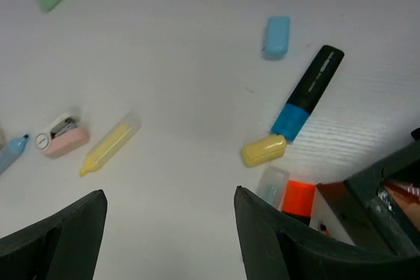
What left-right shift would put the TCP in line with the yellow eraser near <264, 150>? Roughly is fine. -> 9 centimetres to the right.
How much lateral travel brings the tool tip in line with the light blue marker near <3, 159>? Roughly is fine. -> 24 centimetres to the left.
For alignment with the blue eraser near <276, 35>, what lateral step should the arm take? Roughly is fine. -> 11 centimetres to the right.
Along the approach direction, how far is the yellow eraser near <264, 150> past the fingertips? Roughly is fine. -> About 12 centimetres.
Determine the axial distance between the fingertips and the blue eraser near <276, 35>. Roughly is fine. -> About 22 centimetres.
